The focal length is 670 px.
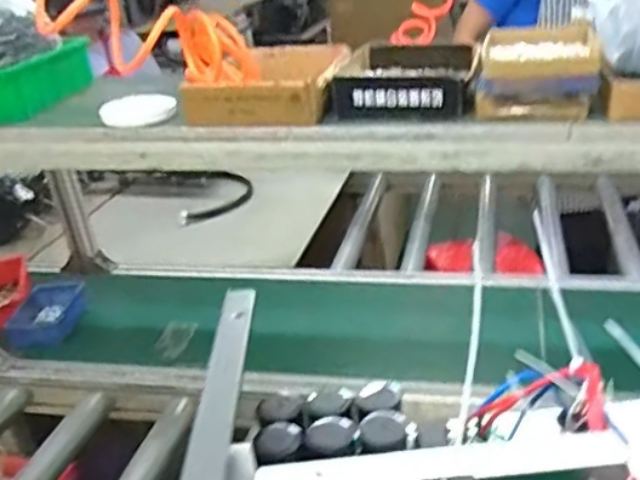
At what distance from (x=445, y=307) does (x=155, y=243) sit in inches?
30.85

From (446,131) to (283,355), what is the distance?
52.8 centimetres

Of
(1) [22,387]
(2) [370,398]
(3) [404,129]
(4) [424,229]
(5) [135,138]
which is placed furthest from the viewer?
(4) [424,229]

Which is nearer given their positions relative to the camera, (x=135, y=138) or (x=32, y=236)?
(x=135, y=138)

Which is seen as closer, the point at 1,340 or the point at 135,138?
the point at 135,138

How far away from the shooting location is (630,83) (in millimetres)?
768

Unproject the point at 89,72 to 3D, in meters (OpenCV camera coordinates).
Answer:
(-0.379, -0.276, 1.187)

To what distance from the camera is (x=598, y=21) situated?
2.772ft

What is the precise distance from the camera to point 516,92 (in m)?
0.787

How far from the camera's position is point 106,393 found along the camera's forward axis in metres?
1.131

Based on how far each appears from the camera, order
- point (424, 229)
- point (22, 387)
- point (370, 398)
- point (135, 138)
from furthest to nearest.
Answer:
point (424, 229)
point (22, 387)
point (135, 138)
point (370, 398)

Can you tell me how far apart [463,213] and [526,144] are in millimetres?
1211

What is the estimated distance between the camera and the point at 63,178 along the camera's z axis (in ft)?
4.544

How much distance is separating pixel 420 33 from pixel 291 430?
4.586ft

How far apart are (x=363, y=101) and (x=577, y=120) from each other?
0.264 m

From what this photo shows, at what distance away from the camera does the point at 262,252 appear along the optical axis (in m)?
1.751

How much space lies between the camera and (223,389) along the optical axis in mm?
372

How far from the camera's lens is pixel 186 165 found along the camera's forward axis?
960 millimetres

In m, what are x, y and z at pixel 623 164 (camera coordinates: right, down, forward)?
(0.370, -0.093, 0.792)

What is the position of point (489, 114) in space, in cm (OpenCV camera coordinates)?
(20.6, -15.2, 81.0)

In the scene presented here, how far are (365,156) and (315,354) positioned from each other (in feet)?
1.407

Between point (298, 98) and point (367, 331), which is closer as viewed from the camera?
point (298, 98)

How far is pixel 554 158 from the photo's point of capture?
816mm
